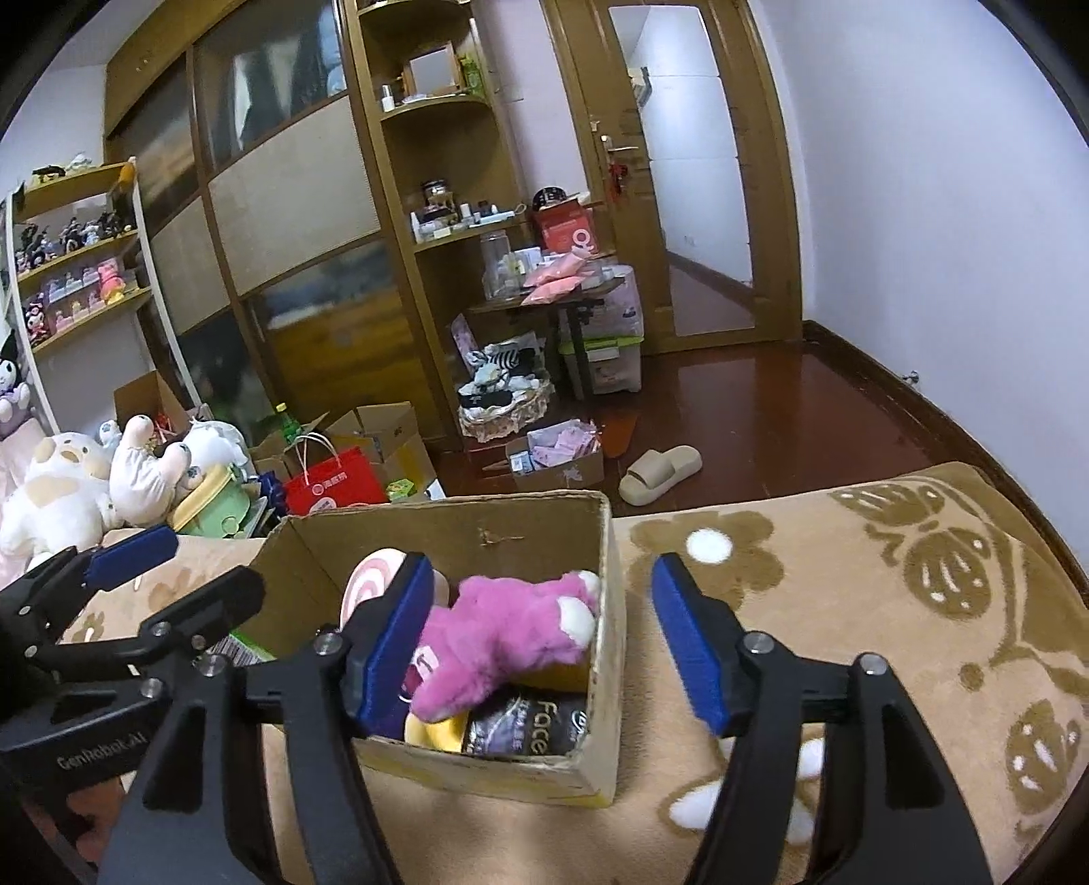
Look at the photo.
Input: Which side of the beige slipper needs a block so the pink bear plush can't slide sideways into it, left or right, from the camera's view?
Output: Left
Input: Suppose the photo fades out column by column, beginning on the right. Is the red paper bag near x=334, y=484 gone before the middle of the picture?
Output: No
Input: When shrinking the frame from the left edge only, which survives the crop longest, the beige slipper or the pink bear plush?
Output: The beige slipper
